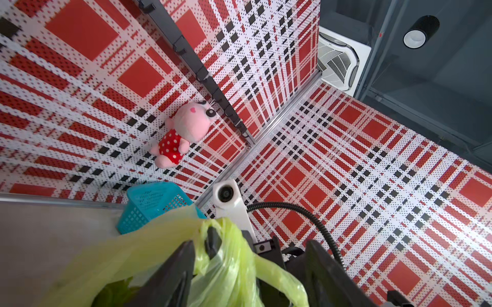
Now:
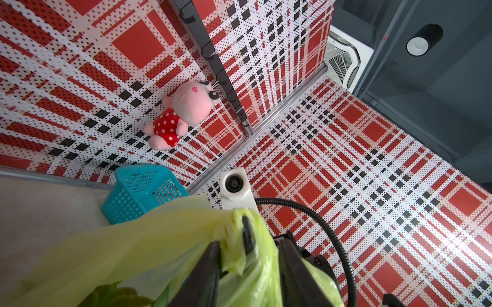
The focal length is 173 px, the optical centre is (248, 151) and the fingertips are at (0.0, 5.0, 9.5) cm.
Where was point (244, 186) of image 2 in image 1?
[234, 195]
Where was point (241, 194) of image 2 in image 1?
[232, 203]
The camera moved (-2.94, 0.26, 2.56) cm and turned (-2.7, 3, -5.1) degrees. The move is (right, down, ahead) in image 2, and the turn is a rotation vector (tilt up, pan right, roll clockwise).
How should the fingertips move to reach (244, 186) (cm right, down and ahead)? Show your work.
In image 1: (234, 195)
Lens distortion: small
Without the rotation = (234, 195) rotated by (2.7, -3, 5.1) degrees = (222, 185)
Shift in x = 222 - 244 = -22 px
Pixels from centre = 222 - 248 = -26 px
Depth = (focal length · move right - pixels from centre · move ahead) / shift = (173 · (-2.94) - (-26) · 2.56) / (-22) = (-508.62 - (-66.56)) / (-22) = -442.06 / (-22) = 20.1 cm
Right of the camera ≈ -0.5 cm
Down from the camera ≈ 3.8 cm
Offset = (right, down, depth) - fingertips = (-0.5, 3.8, 20.1) - (0.0, 5.0, 9.5) = (-0.5, -1.2, 10.6) cm
Between the fingers? no
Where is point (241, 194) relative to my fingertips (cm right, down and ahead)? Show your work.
In image 1: (232, 203)
Lens distortion: small
Without the rotation = (232, 203) rotated by (2.7, -3, 5.1) degrees = (219, 193)
Shift in x = 219 - 241 = -22 px
Pixels from centre = 219 - 248 = -29 px
Depth = (focal length · move right - pixels from centre · move ahead) / shift = (173 · (-2.94) - (-29) · 2.56) / (-22) = (-508.62 - (-74.24)) / (-22) = -434.38 / (-22) = 19.7 cm
Right of the camera ≈ -0.8 cm
Down from the camera ≈ 4.6 cm
Offset = (right, down, depth) - fingertips = (-0.8, 4.6, 19.7) - (0.0, 5.0, 9.5) = (-0.8, -0.4, 10.2) cm
Between the fingers? no
